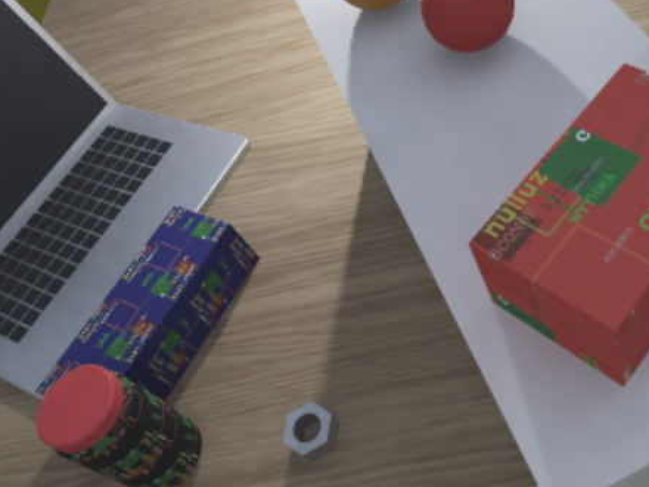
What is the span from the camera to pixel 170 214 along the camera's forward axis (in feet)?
2.456

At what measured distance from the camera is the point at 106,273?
81.4 centimetres

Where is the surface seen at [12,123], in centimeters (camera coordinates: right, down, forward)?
(-34.2, -13.6, 88.6)

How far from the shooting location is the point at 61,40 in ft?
3.675

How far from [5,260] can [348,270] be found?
40.4cm

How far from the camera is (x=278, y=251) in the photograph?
760 mm

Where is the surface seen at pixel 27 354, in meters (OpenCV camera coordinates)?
(-0.286, 0.107, 0.794)

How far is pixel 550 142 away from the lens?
426 millimetres

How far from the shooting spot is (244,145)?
84.6 centimetres

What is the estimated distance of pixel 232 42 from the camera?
97.7cm

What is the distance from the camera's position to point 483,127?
1.482 feet

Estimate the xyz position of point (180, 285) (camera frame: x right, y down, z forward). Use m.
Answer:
(-0.125, 0.036, 0.695)

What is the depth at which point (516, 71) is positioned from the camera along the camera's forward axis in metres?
0.466
